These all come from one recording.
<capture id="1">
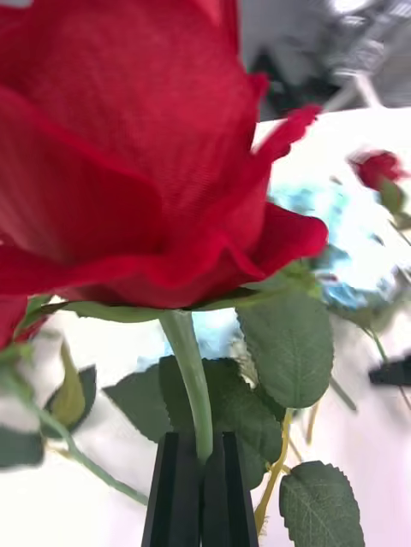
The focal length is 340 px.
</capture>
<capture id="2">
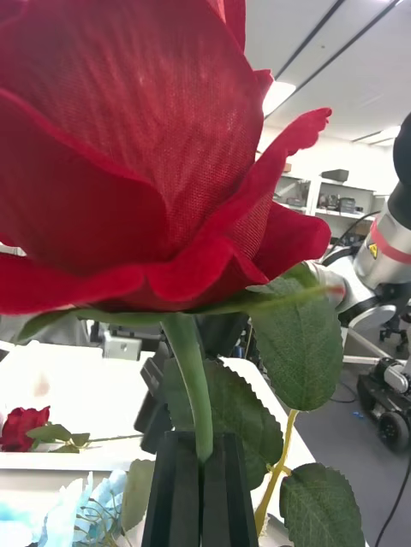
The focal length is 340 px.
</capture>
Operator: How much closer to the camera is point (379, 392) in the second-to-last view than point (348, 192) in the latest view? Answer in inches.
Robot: 157.5 inches.
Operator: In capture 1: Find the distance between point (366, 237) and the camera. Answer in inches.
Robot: Around 14.7 inches.
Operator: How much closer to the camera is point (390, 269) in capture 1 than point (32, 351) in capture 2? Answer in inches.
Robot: 13.1 inches.
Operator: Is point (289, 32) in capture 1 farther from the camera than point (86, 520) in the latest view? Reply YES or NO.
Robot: YES.
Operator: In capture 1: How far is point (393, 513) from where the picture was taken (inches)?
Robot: Around 14.0 inches.
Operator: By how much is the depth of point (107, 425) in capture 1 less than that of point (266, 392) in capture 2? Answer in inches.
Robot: 25.4 inches.
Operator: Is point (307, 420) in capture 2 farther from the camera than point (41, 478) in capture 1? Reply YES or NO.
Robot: YES.
